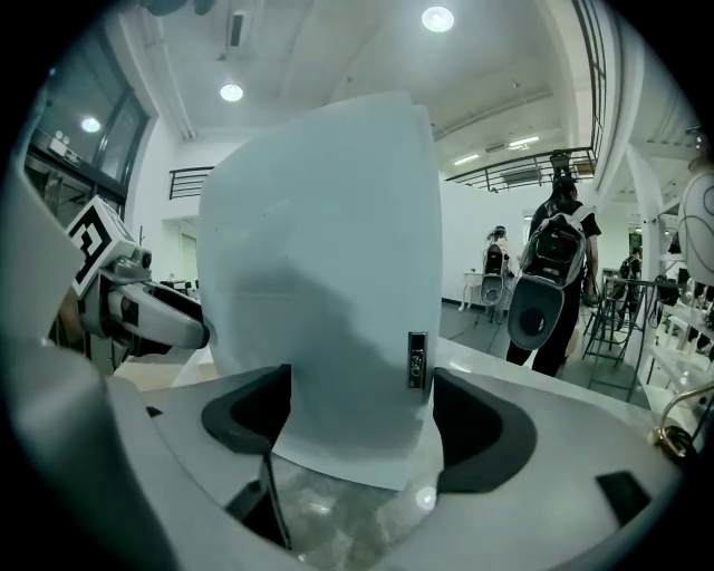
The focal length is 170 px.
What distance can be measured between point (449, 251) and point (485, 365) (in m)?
3.620

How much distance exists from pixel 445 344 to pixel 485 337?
6.578ft

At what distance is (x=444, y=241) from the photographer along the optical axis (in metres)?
3.431

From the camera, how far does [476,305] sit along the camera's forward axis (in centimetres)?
291.3

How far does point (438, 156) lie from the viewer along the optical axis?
6021 millimetres

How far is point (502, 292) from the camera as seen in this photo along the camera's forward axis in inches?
81.34

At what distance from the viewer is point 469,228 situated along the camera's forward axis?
294.5 centimetres

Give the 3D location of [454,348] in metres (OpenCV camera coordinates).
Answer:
(0.257, 0.169, 0.408)

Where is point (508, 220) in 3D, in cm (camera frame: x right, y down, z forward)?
(267.7, -120.9, 233.3)

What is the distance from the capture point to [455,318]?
258.2cm

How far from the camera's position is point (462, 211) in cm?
298.3

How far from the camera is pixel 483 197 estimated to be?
2.593 m

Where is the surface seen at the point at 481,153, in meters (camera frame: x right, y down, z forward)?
(5.079, -5.613, 4.983)

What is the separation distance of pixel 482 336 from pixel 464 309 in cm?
122.7

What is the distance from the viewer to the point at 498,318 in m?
2.148
